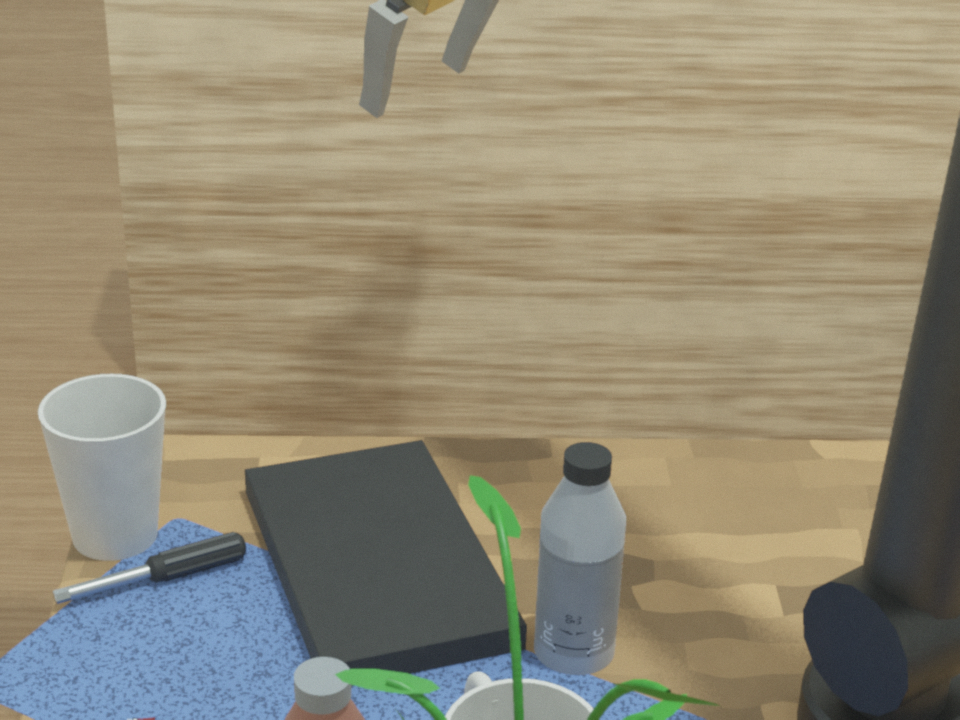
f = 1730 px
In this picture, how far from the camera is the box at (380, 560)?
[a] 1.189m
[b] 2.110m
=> a
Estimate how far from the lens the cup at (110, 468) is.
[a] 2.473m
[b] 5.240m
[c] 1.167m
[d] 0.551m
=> c
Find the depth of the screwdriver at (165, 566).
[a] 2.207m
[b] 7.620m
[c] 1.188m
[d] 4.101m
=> c
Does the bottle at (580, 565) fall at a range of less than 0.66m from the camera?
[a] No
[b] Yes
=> a
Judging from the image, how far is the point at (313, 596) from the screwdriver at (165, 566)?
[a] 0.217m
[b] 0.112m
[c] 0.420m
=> b
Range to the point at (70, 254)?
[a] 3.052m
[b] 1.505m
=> a
